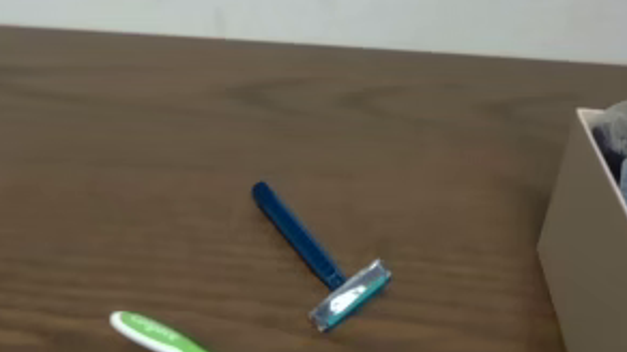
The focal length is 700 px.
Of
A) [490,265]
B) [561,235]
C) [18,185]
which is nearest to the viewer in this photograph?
[561,235]

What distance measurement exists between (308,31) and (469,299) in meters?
0.327

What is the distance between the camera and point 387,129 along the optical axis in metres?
0.498

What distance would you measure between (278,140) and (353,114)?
2.71 inches

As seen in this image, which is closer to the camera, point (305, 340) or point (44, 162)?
point (305, 340)

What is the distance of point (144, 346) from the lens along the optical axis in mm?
319

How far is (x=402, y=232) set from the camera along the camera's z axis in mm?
398

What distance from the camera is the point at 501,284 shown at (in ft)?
1.202

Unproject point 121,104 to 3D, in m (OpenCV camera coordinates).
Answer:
(-0.135, -0.051, 0.504)

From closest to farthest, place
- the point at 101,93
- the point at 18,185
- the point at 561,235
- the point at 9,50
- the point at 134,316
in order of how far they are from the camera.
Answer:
1. the point at 134,316
2. the point at 561,235
3. the point at 18,185
4. the point at 101,93
5. the point at 9,50

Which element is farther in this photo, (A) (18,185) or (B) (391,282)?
(A) (18,185)

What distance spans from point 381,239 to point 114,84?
0.251 meters

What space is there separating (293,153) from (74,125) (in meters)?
0.147

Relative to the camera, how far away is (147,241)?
38.1 centimetres

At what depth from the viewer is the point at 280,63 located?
1.889ft

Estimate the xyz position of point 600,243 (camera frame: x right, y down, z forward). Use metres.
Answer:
(0.124, 0.029, 0.293)

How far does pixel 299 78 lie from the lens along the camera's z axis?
0.555 meters

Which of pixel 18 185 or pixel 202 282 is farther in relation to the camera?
pixel 18 185

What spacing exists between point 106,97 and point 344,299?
0.874ft

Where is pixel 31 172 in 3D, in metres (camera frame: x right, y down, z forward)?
(-0.166, -0.002, 0.426)

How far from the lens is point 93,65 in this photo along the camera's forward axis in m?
0.553

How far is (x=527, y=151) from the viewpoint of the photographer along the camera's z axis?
0.483 metres

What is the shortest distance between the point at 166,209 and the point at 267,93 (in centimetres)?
15.7
